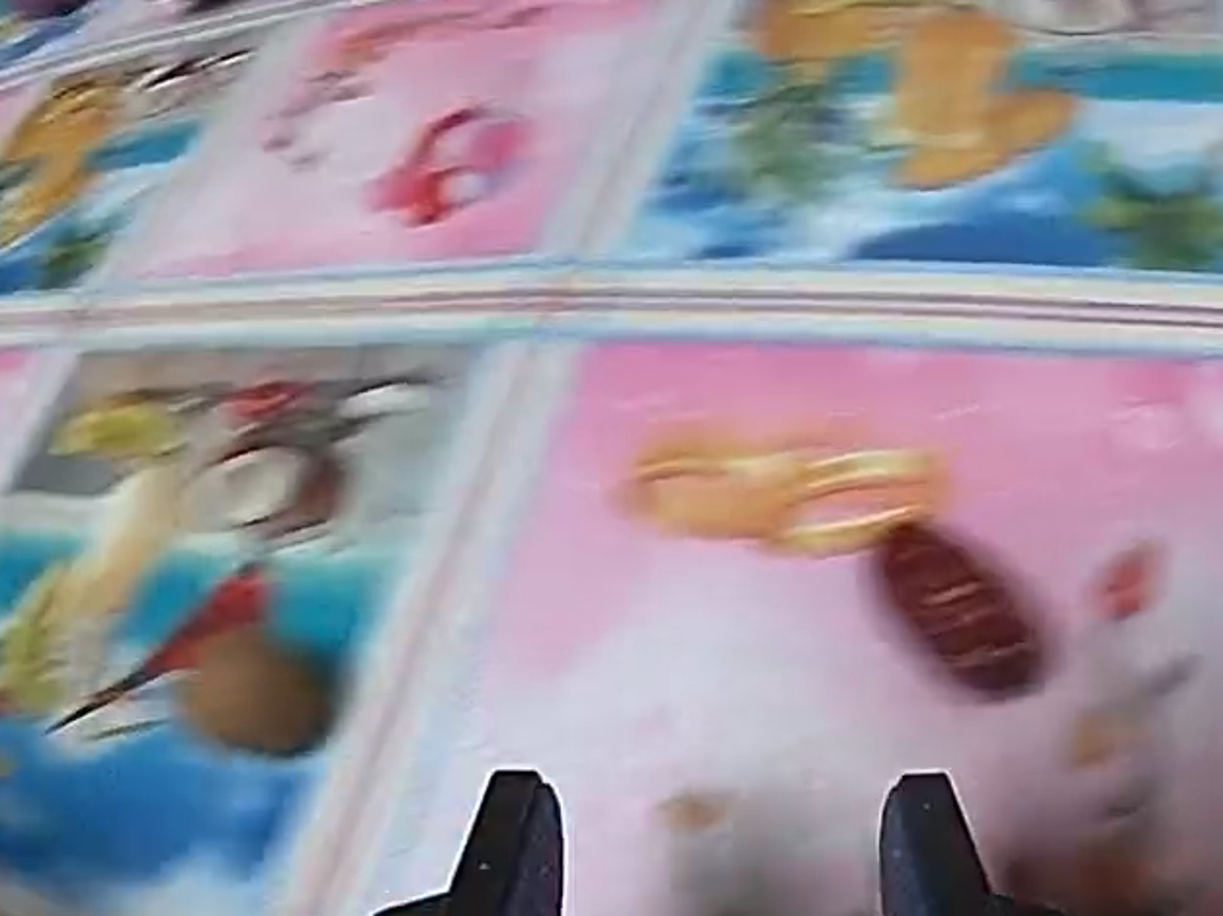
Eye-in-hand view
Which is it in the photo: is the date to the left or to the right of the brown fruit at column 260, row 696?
right
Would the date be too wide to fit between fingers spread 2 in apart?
no
